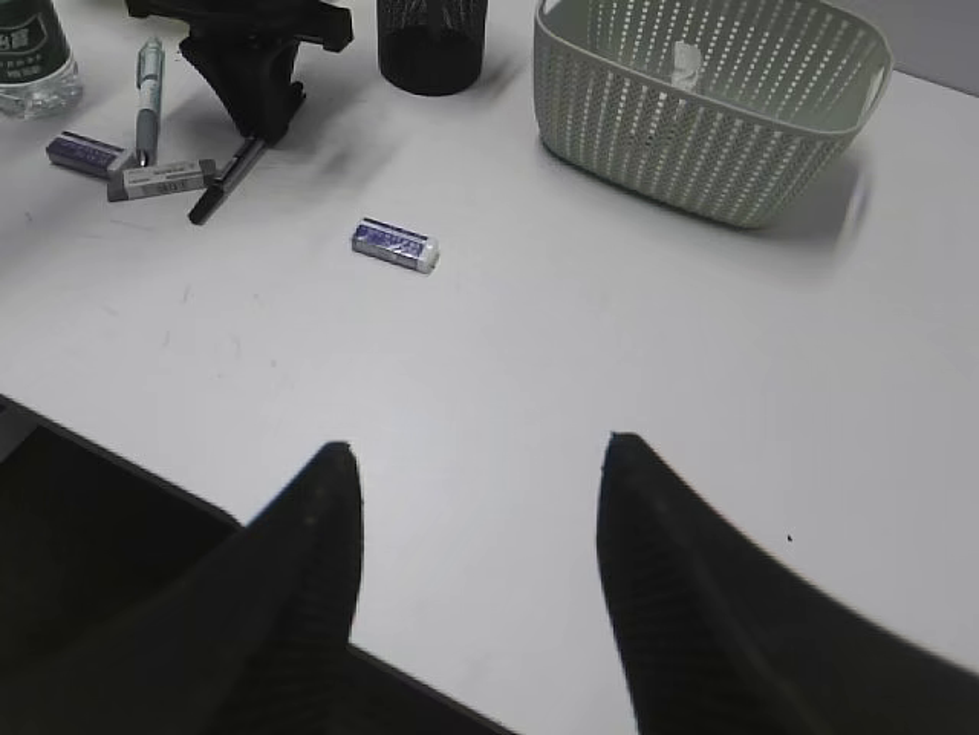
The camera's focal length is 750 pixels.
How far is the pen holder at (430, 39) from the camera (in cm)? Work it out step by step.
True size ≈ 7.2 cm
Edge pixels: (378, 48), (482, 48)
Apparent size = 482 − 378 = 104 px
Distance from the camera = focal length × true size / apparent size = 750 × 7.2 / 104 = 51.9 cm
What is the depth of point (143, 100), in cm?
48.7
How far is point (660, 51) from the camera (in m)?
0.55
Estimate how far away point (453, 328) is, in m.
0.41
